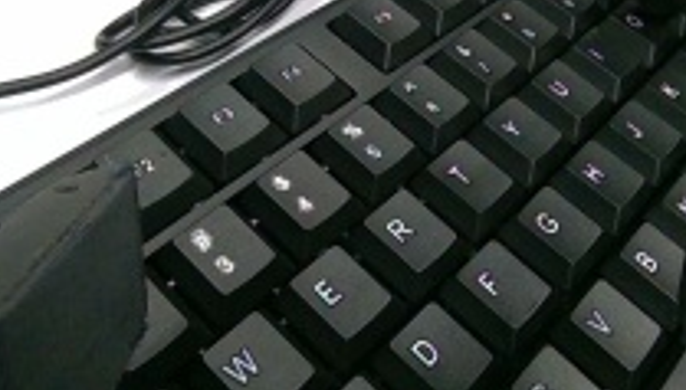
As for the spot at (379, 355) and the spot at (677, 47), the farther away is the spot at (677, 47).
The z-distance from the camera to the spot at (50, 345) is 7 cm.
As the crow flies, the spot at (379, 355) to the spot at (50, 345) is 6 cm.
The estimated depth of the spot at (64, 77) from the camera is 16 cm.
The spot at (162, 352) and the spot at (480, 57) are 10 cm apart.
